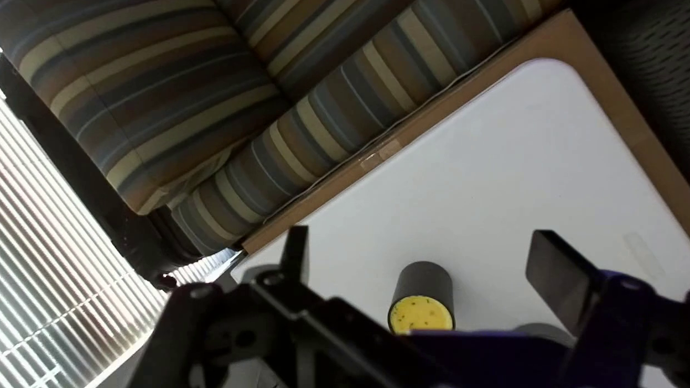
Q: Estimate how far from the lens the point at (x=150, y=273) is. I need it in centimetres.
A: Approximately 106.1 centimetres
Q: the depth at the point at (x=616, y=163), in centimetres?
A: Approximately 52.5 centimetres
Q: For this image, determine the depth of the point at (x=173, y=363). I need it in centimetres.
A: Approximately 8.3 centimetres
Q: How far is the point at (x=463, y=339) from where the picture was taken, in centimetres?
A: Approximately 9.4 centimetres
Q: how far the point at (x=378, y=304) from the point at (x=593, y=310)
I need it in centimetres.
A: Approximately 59.9 centimetres
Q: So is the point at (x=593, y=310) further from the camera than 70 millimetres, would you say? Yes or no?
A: Yes
